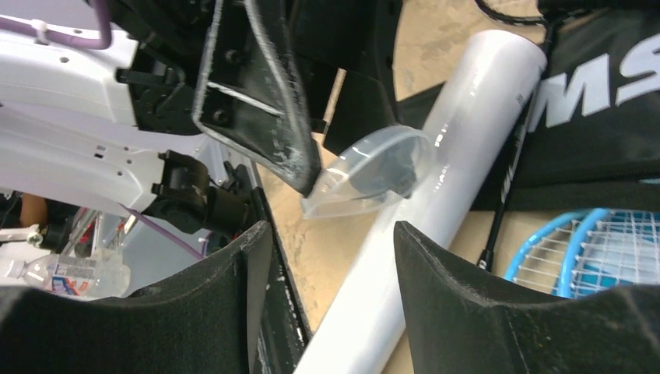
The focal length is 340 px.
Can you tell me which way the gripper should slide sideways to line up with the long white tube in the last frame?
Right
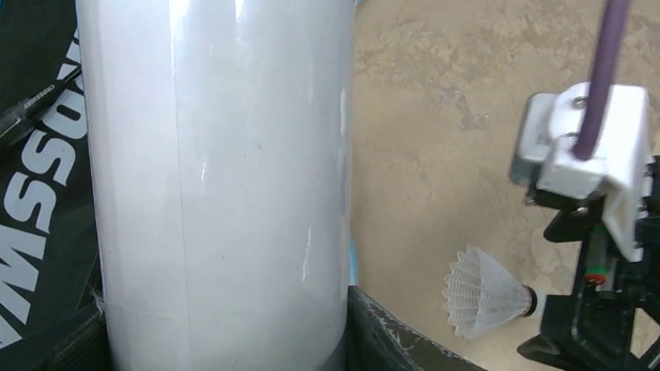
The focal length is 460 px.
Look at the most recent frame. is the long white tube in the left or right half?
Left
